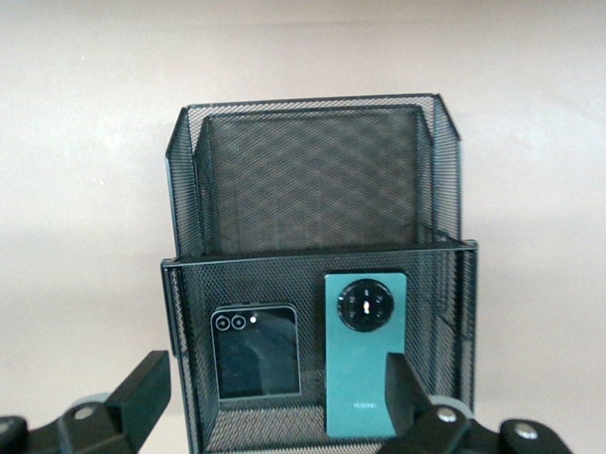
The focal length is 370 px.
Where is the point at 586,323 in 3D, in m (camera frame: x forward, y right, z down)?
(0.458, 0.355, 0.120)

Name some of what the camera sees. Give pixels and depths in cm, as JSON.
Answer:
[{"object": "green phone", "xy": [365, 355], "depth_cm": 31.4}, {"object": "black phone", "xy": [254, 351], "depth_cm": 31.0}]

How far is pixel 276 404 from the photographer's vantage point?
1.171ft

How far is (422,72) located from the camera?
0.41 meters

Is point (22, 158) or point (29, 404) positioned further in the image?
point (29, 404)

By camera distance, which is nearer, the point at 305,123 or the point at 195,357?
the point at 195,357

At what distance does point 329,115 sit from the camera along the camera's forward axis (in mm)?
414

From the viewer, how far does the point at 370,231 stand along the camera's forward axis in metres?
0.43

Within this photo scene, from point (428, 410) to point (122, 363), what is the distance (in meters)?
0.46

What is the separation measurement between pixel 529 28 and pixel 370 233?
0.29m

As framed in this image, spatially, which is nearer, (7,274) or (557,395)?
(7,274)

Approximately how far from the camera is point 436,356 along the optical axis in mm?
357

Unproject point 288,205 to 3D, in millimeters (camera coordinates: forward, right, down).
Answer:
(429, -20, -27)

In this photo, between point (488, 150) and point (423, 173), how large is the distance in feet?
0.29

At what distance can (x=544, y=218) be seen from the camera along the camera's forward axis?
0.44 meters

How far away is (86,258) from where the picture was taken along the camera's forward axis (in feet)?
1.44

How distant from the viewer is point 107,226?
435 millimetres

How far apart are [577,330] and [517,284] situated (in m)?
0.10
